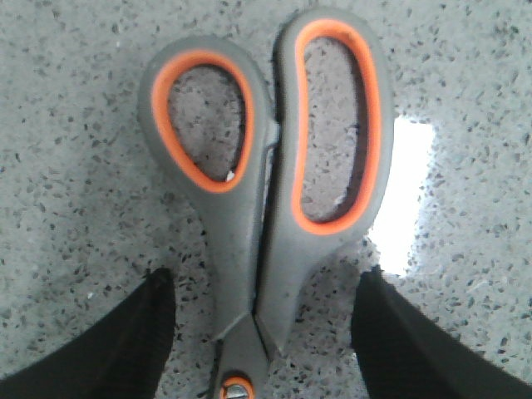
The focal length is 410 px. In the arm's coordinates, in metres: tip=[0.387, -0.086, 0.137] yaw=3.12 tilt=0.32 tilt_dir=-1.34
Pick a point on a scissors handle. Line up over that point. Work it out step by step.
Scissors handle: pixel (298, 241)
Going straight down, the gripper lands at: (266, 289)
Gap right in the picture: about 0.009 m
Gap up in the picture: about 0.015 m
Picture right, in the arm's axes = (cos(yaw), sin(yaw)) = (cos(3.12), sin(3.12)) = (-1.000, 0.022)
Picture up, in the arm's axes = (-sin(yaw), cos(yaw)) = (-0.022, -1.000)
Move = gap right * picture right + gap up * picture up = 0.009 * (-1.000, 0.022) + 0.015 * (-0.022, -1.000) = (-0.009, -0.015) m
New position = tip + move = (0.387, -0.086) + (-0.009, -0.015) = (0.378, -0.101) m
Length of the move = sqrt((-0.009)^2 + (-0.015)^2) = 0.017 m
Lined up before moving (within 0.02 m)? 0.017 < 0.02, so yes
